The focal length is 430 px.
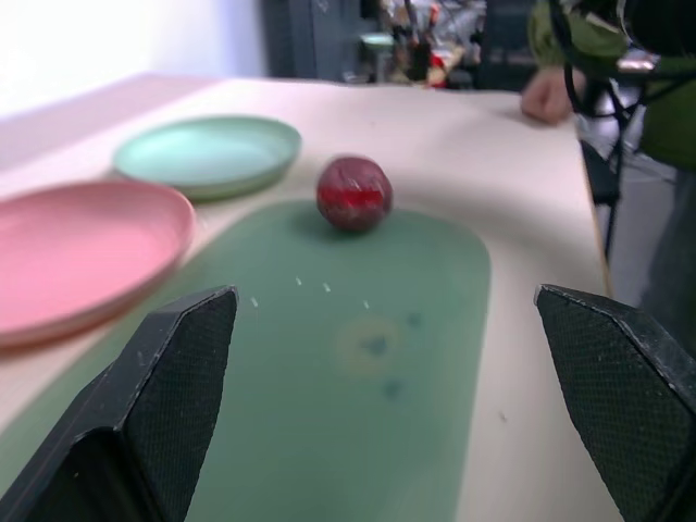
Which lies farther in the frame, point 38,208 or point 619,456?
point 38,208

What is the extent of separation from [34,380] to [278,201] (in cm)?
22.9

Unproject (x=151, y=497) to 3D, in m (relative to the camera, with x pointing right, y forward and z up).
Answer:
(-0.029, 0.061, -0.034)

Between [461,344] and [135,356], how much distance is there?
8.06 inches

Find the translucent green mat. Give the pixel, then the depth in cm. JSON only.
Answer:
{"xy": [404, 360], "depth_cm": 23.5}

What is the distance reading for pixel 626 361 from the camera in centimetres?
6.9

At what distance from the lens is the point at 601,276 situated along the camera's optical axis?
0.29m

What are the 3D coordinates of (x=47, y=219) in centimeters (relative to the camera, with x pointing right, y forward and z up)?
(-25.8, 36.2, 3.7)

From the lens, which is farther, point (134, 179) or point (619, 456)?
point (134, 179)

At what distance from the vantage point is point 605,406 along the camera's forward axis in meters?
0.07

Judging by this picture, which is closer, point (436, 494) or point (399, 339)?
point (436, 494)

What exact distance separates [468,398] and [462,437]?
0.075 feet

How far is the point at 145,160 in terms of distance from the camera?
1.530 feet

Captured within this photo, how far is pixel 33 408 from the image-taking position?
215 millimetres

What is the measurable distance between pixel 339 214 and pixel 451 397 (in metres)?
0.16

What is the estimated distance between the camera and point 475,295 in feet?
0.91

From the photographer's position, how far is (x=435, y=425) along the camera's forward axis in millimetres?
202

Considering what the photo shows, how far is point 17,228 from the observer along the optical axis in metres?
0.35
